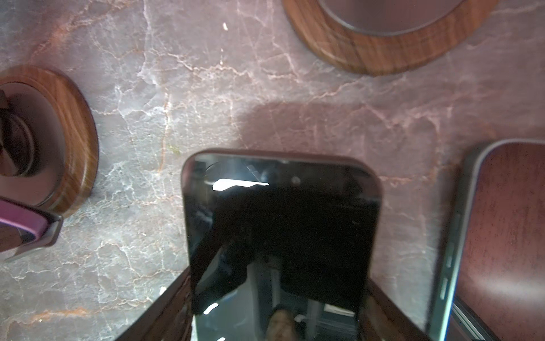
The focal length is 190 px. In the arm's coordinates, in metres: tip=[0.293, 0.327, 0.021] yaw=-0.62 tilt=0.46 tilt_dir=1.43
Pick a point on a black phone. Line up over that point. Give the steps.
Black phone: at (260, 278)
Spot straight below the gripper: (267, 275)
Error right in the picture ≈ 0.000 m
Error up in the picture ≈ 0.006 m
Picture right, in the arm's axes = (cos(yaw), sin(yaw)) = (cos(-0.62), sin(-0.62)) = (0.814, -0.581)
Picture up, in the arm's axes = (-sin(yaw), cos(yaw)) = (0.581, 0.814)
Move = error right × picture right + error up × picture up = 0.000 × (0.814, -0.581) + 0.006 × (0.581, 0.814) = (0.003, 0.005) m
New position = tip + move = (0.293, 0.327) + (0.003, 0.005) = (0.296, 0.332) m
Distance to move = √(0.003² + 0.005²) = 0.006 m
Lined up to begin with (within 0.02 m)? 0.006 < 0.02, so yes
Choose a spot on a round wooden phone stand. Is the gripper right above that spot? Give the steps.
Round wooden phone stand: at (373, 54)
Spot straight below the gripper: (267, 275)
Error right in the picture ≈ 0.046 m
Error up in the picture ≈ 0.096 m
Picture right, in the arm's axes = (cos(yaw), sin(yaw)) = (cos(-0.62), sin(-0.62)) = (0.814, -0.581)
Picture up, in the arm's axes = (-sin(yaw), cos(yaw)) = (0.581, 0.814)
Move = error right × picture right + error up × picture up = 0.046 × (0.814, -0.581) + 0.096 × (0.581, 0.814) = (0.093, 0.051) m
New position = tip + move = (0.293, 0.327) + (0.093, 0.051) = (0.386, 0.378) m
Distance to move = √(0.093² + 0.051²) = 0.106 m
Lined up (within 0.02 m)? 0.106 ≥ 0.02, so no
